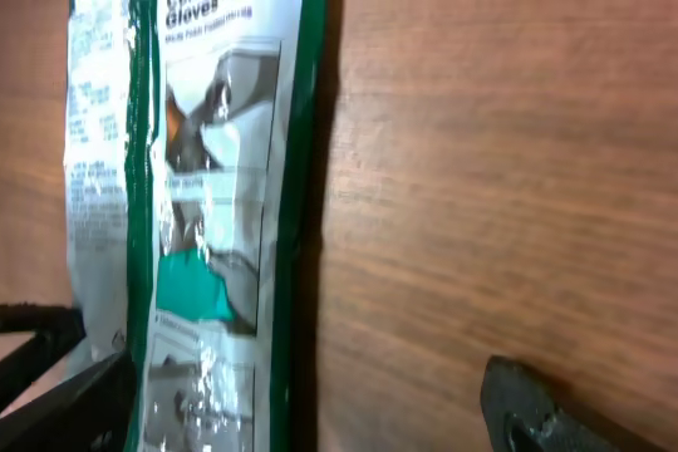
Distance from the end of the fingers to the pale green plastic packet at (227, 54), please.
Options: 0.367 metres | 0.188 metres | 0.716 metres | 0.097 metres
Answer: 0.097 metres
